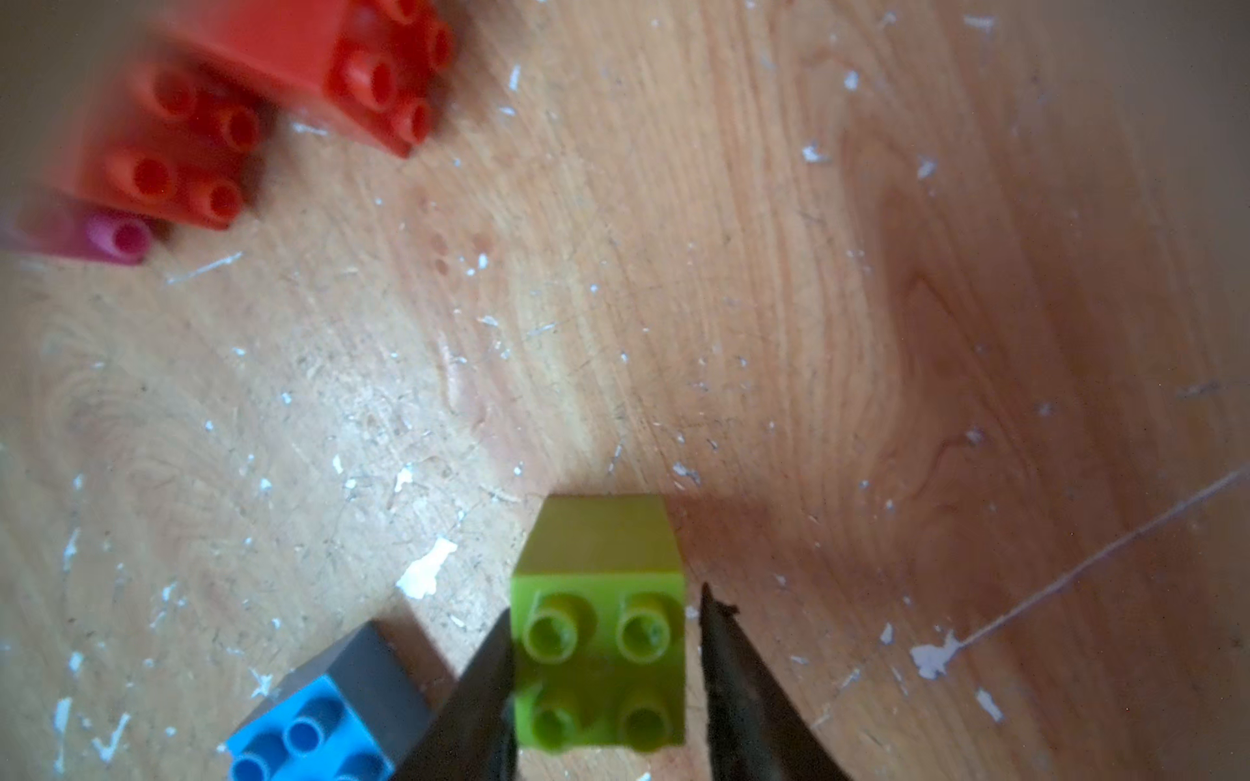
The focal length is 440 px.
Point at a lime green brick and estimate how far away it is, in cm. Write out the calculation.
Pixel: (596, 578)
Opposite edges: (511, 623), (683, 623)
Apparent span = 683 − 511 = 172 px
Physical span ≈ 3.0 cm
Distance from the camera = focal length × physical span / apparent span = 440 × 3.0 / 172 = 7.7 cm
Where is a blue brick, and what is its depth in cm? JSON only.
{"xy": [340, 722], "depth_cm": 10.5}
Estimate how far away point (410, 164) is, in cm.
11.1
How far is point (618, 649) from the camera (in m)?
0.08
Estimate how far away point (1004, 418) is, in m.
0.11
